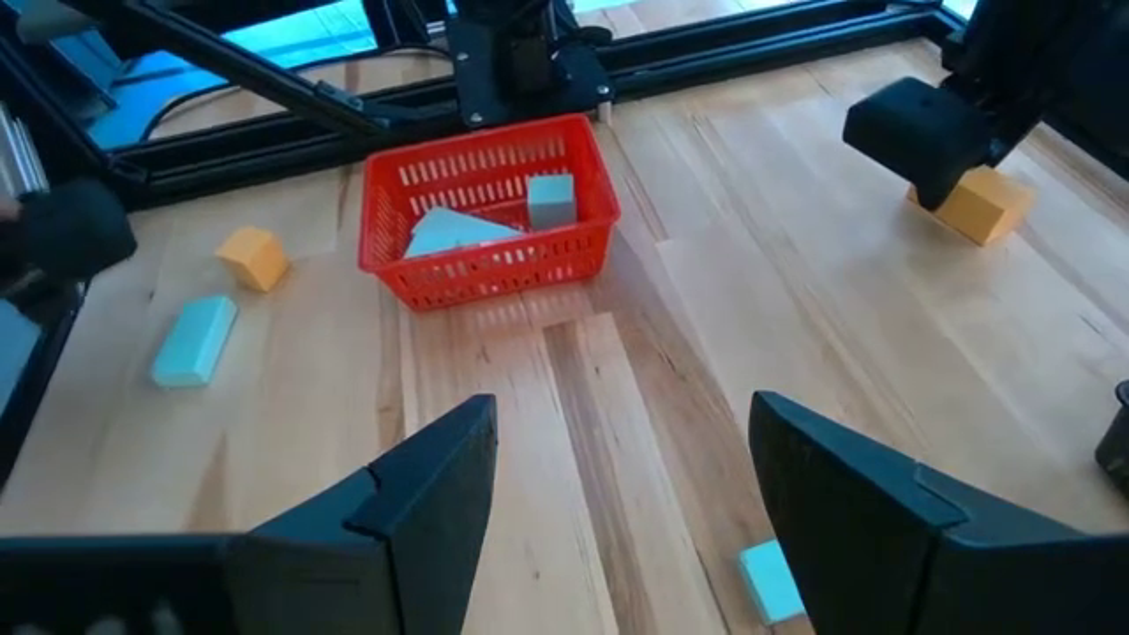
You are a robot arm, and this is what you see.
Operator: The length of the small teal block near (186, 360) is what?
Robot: about 0.064 m
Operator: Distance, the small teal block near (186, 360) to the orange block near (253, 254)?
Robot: about 0.081 m
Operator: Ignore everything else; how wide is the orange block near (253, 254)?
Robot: about 0.042 m
